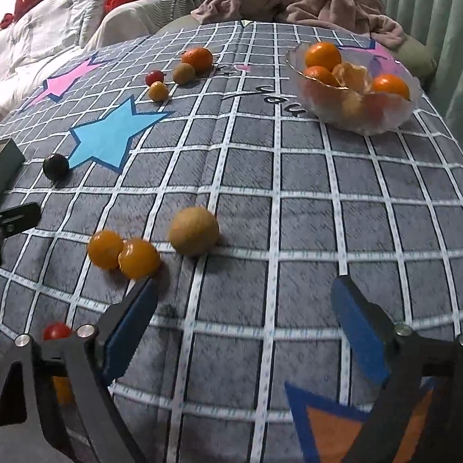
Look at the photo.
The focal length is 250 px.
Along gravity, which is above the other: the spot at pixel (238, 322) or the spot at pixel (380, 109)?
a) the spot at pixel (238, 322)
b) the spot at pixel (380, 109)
b)
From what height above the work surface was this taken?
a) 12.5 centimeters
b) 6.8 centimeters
a)
